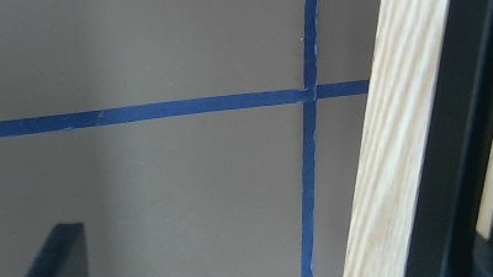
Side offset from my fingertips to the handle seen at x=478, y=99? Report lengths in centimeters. right 4.3 cm
